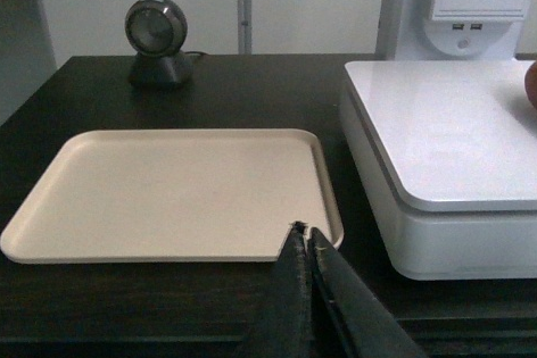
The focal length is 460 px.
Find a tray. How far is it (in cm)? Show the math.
Pixel: (123, 194)
Edge pixels: (27, 197), (332, 194)
Size in the image = sqrt((332 - 27)**2 + (197 - 194)**2) = 305 px
True size ~ 30.2 cm
Distance from the camera = focal length * true size / size in the image = 460 * 30.2 / 305 = 45.5 cm
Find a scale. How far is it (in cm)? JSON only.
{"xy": [513, 214], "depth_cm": 32.8}
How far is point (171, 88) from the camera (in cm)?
70.7
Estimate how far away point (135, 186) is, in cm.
48.2
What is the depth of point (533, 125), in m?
0.41
